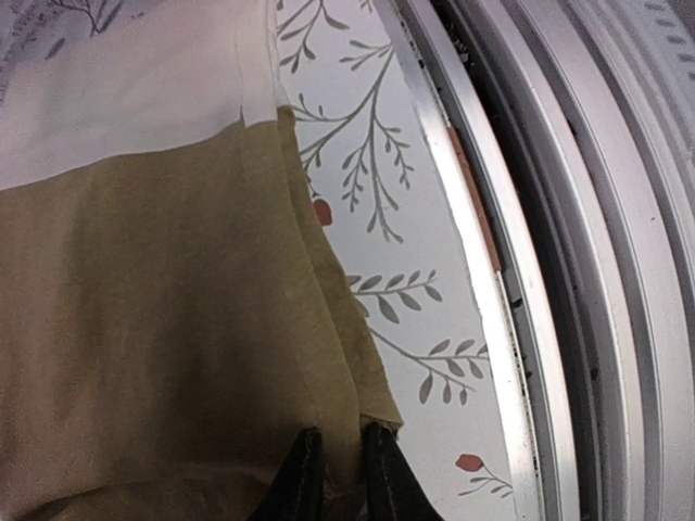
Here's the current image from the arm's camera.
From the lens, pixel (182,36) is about 121mm away.
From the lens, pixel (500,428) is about 96mm away.
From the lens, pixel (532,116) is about 114mm away.
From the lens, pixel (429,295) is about 103mm away.
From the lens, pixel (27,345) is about 93mm away.
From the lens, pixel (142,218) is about 102mm away.
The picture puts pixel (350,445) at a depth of 87mm.
